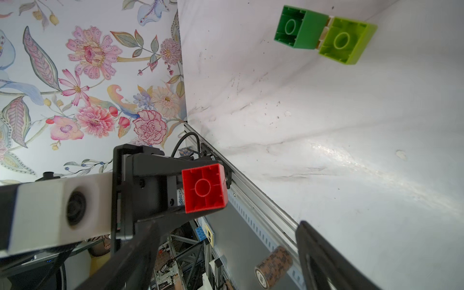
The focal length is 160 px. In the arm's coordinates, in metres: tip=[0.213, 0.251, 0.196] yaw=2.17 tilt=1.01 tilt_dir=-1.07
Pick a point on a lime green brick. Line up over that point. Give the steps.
Lime green brick: at (350, 33)
Going straight down, the gripper lands at: (364, 152)
Offset right in the picture ≈ -0.027 m
Offset up in the picture ≈ 0.112 m
Picture right, in the arm's axes = (cos(yaw), sin(yaw)) = (cos(2.17), sin(2.17)) = (-0.564, 0.826)
Picture up, in the arm's axes = (-sin(yaw), cos(yaw)) = (-0.826, -0.564)
Move = offset right × picture right + offset up × picture up = -0.027 × (-0.564, 0.826) + 0.112 × (-0.826, -0.564) = (-0.077, -0.085) m
Goal = tip + move = (0.213, 0.251) + (-0.077, -0.085) = (0.136, 0.166) m
Distance to move = √((-0.077)² + (-0.085)²) = 0.115 m
Already lined up (within 0.02 m)? 0.115 ≥ 0.02, so no
